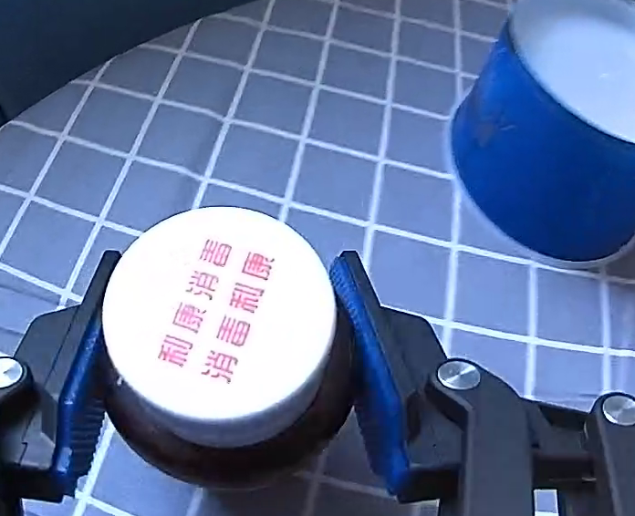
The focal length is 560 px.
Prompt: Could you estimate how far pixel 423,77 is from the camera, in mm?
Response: Its depth is about 207mm.

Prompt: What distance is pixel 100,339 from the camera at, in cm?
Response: That's 8.9cm.

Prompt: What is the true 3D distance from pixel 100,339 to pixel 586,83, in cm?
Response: It comes to 13.7cm.

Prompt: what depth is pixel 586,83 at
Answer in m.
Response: The camera is 0.140m from pixel 586,83.

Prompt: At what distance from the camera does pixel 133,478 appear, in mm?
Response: Roughly 131mm.

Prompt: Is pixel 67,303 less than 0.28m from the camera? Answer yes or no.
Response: Yes

